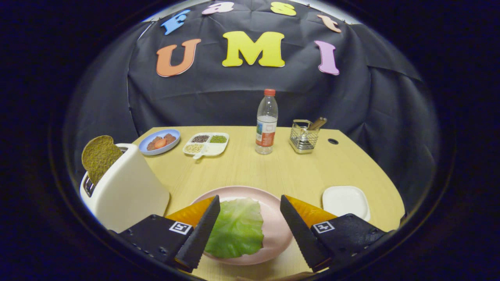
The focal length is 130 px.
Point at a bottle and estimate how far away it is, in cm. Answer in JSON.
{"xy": [268, 106], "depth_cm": 34.4}
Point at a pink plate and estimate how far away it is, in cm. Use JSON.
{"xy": [276, 232], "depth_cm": 17.3}
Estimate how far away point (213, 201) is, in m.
0.123
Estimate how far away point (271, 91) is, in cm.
32.4
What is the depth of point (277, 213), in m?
0.216
